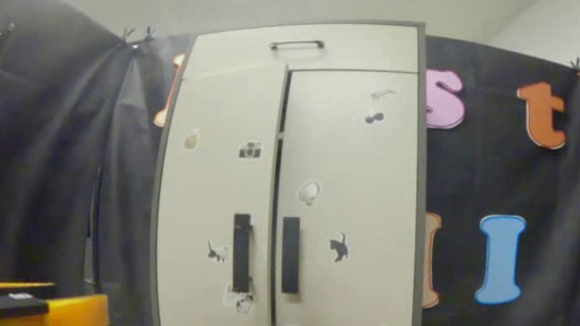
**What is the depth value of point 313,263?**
Depth: 58.6cm.

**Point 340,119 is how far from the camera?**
Roughly 65.4cm.

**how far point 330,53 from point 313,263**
48.1cm or so.

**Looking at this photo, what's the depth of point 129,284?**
That's 88.9cm.

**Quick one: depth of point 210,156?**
66.8cm from the camera.

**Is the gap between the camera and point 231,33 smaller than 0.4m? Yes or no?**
no

